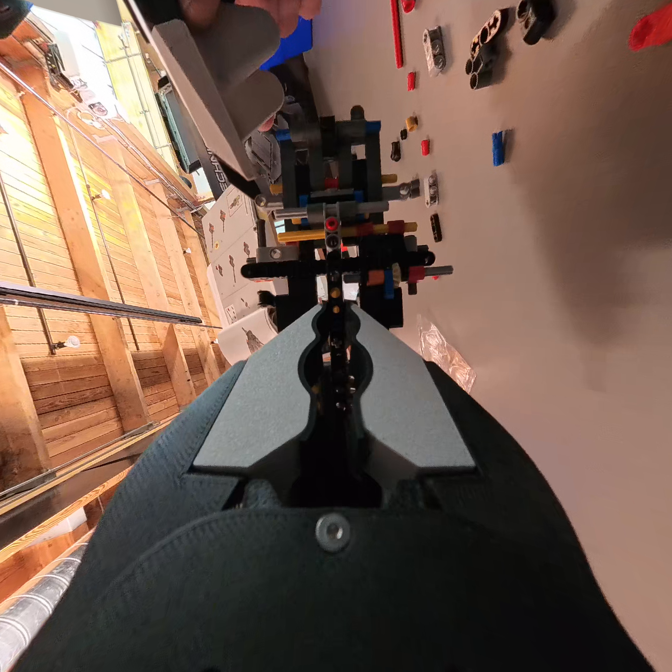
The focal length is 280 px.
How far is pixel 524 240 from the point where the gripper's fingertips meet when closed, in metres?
0.11

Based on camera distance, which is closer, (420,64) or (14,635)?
(420,64)

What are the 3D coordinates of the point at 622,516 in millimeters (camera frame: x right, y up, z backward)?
(149, -93, -146)

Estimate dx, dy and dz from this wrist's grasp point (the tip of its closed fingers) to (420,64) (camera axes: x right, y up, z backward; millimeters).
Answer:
(60, 177, -49)

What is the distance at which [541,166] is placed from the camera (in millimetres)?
133

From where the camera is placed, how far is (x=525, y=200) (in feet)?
0.48

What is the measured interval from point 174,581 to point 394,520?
37mm

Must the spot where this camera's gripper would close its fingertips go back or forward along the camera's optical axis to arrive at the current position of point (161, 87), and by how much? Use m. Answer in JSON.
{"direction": "forward", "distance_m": 0.637}

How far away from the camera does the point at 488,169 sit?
0.546 feet

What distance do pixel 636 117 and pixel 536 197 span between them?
0.153ft

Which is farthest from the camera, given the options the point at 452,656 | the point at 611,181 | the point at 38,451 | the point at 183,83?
the point at 38,451

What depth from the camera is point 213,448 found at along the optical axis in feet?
0.22

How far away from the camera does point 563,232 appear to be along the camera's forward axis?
0.13 metres

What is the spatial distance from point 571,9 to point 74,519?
10.659 ft

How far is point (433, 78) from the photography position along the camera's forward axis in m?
0.19

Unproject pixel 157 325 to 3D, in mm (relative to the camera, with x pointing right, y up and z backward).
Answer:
(-2919, 169, -4607)

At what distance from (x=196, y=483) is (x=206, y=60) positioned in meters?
0.18

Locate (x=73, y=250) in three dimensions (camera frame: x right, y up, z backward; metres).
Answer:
(-3.126, 1.023, -3.355)

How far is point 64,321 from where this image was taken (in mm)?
3006

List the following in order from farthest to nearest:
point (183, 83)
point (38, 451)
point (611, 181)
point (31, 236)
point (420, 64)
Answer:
point (31, 236) → point (38, 451) → point (420, 64) → point (183, 83) → point (611, 181)

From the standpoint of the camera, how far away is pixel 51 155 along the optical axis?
10.988ft

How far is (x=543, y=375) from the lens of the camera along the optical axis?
17.3 cm

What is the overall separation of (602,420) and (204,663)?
7.21 inches

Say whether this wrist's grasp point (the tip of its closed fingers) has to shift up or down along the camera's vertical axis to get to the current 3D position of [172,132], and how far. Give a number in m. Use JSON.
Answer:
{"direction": "up", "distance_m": 0.557}

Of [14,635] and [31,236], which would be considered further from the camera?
[31,236]

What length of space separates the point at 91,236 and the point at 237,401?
4563mm
